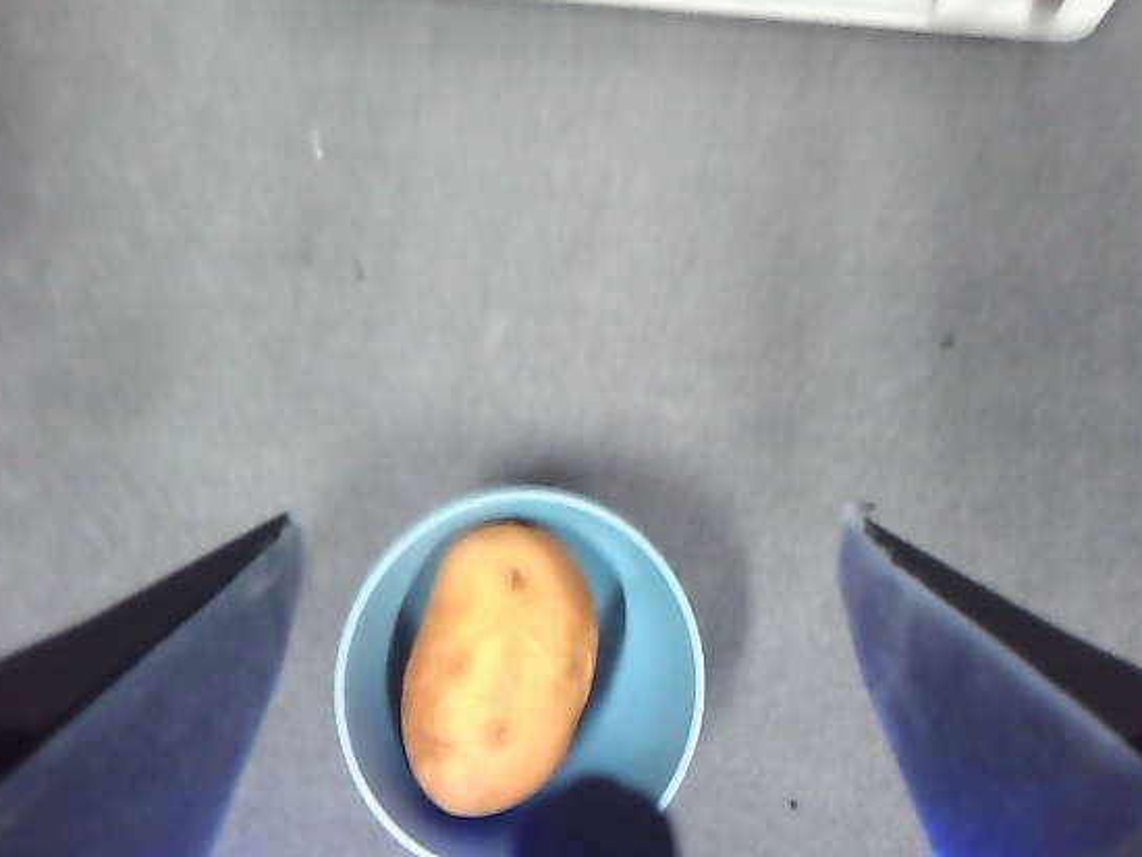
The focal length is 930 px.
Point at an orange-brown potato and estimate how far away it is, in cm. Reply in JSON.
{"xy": [503, 665], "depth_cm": 29.6}
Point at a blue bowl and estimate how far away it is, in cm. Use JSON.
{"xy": [657, 689], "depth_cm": 32.3}
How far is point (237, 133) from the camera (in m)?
0.432
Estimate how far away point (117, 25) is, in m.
0.452
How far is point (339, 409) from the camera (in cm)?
39.3
